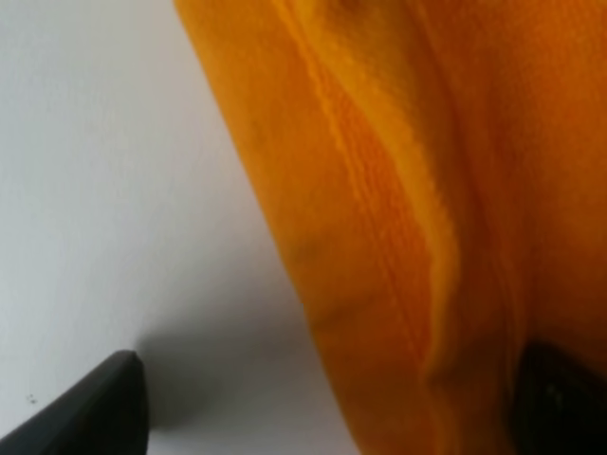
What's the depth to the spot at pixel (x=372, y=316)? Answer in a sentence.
In this image, the depth of the spot at pixel (x=372, y=316) is roughly 4.3 inches.
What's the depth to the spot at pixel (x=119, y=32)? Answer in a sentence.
In this image, the depth of the spot at pixel (x=119, y=32) is roughly 4.0 inches.
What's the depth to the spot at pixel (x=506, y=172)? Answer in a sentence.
In this image, the depth of the spot at pixel (x=506, y=172) is roughly 4.1 inches.
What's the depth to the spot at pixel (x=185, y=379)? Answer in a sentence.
In this image, the depth of the spot at pixel (x=185, y=379) is roughly 4.3 inches.
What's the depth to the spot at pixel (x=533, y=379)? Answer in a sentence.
In this image, the depth of the spot at pixel (x=533, y=379) is roughly 4.0 inches.
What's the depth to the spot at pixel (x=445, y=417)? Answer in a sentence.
In this image, the depth of the spot at pixel (x=445, y=417) is roughly 4.3 inches.
